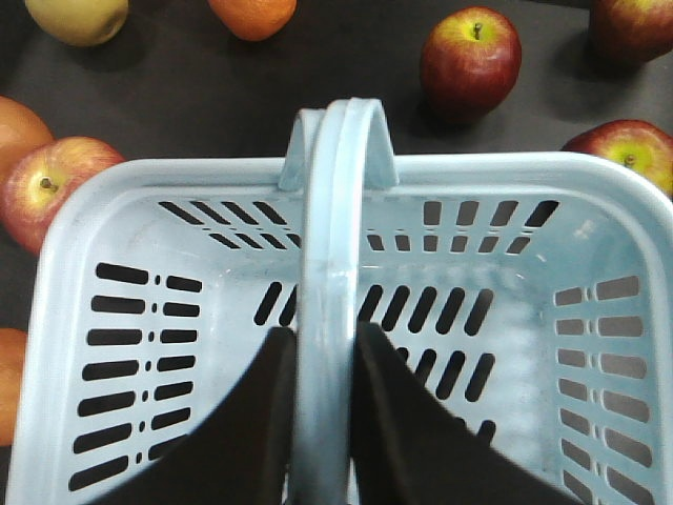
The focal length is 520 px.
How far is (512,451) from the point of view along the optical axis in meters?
0.306

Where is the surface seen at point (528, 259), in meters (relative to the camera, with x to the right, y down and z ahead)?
(0.116, 0.018, 0.302)

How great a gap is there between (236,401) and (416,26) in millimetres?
450

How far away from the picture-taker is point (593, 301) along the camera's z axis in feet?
0.828

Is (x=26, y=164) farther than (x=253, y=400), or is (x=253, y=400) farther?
(x=26, y=164)

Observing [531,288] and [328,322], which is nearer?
[328,322]

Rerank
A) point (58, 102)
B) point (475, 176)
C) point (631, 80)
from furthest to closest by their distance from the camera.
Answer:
point (58, 102) > point (631, 80) > point (475, 176)

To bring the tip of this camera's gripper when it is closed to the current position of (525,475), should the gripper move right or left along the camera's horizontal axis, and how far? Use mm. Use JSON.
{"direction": "right", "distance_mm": 25}

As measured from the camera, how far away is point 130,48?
1.625 feet

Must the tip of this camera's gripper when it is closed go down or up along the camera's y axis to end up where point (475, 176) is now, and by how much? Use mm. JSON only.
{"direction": "up", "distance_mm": 51}

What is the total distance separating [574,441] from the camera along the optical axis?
0.275m

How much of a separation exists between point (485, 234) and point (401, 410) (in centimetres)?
20.4

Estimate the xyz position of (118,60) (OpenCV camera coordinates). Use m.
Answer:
(-0.196, -0.158, 0.493)

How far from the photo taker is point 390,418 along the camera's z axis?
80 mm

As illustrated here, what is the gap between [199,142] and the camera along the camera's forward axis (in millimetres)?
454

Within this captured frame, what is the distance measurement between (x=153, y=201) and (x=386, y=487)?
0.207 m

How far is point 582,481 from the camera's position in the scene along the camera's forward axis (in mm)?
264

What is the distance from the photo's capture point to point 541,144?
0.418 metres

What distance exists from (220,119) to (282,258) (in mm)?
172

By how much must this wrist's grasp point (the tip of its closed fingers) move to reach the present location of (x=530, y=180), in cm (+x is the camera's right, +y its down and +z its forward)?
(8.1, -4.9, 8.9)

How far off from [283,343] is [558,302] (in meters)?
0.240

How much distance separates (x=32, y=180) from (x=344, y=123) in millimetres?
308

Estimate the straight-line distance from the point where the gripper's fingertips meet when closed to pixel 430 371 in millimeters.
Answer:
221

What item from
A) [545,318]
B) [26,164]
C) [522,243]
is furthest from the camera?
[26,164]

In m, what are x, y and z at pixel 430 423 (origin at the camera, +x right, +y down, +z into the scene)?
(0.016, 0.029, 0.079)

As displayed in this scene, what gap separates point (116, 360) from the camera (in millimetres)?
265

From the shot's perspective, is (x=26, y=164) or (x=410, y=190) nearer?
(x=410, y=190)
